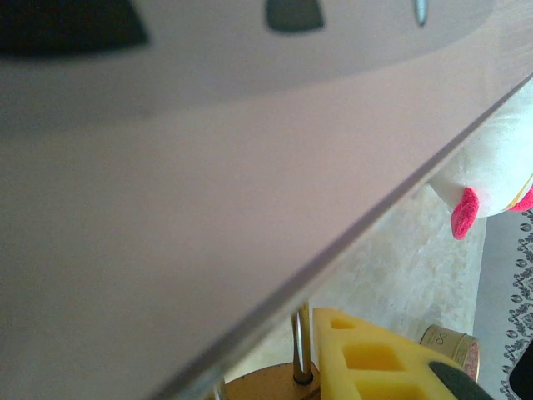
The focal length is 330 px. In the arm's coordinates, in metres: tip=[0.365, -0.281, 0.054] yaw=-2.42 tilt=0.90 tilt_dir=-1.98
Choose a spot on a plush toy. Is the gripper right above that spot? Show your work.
Plush toy: at (485, 181)
Going straight down, the gripper lands at: (183, 287)
Offset right in the picture ≈ 0.200 m
Offset up in the picture ≈ 0.034 m
Picture right, in the arm's axes = (cos(yaw), sin(yaw)) = (cos(-2.42), sin(-2.42)) = (-0.751, -0.661)
Picture up, in the arm's axes = (-sin(yaw), cos(yaw)) = (0.661, -0.751)
Move = offset right × picture right + offset up × picture up = 0.200 × (-0.751, -0.661) + 0.034 × (0.661, -0.751) = (-0.128, -0.158) m
Target = tip + move = (0.365, -0.281) + (-0.128, -0.158) = (0.237, -0.439) m
Length of the move = √((-0.128)² + (-0.158)²) = 0.203 m
Lined up (within 0.02 m)? 0.203 ≥ 0.02, so no
